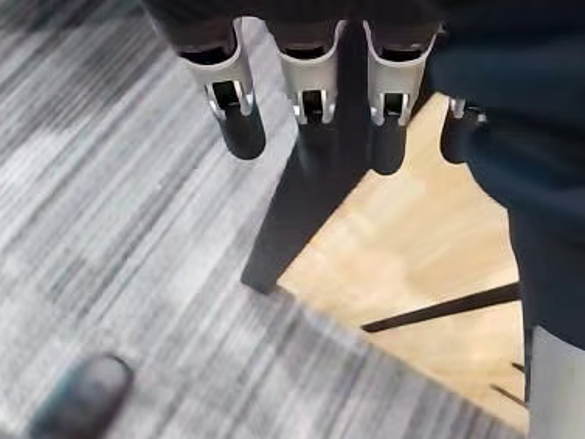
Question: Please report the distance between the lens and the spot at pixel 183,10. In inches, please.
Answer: Estimated at 3.2 inches.

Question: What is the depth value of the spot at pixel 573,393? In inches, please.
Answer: It's about 3.3 inches away.

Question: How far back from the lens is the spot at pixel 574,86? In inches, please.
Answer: 2.3 inches or so.

